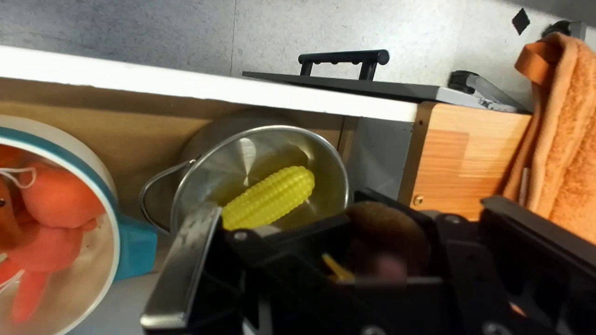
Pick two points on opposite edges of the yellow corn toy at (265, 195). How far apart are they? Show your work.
Actual span ≈ 3.2 cm
Edge pixels: (257, 182), (279, 219)
Span in pixels = √((279 − 257)² + (219 − 182)²) = 43 px
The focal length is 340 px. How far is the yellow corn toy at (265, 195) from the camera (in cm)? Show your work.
Distance from the camera = focal length × actual span ÷ span in pixels = 340 × 3.2 ÷ 43 = 25.3 cm
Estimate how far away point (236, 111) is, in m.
0.245
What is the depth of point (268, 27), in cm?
71.9
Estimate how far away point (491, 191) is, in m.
0.242
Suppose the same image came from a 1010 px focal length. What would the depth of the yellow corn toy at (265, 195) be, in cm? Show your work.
Distance from the camera = focal length × actual span ÷ span in pixels = 1010 × 3.2 ÷ 43 = 75.2 cm
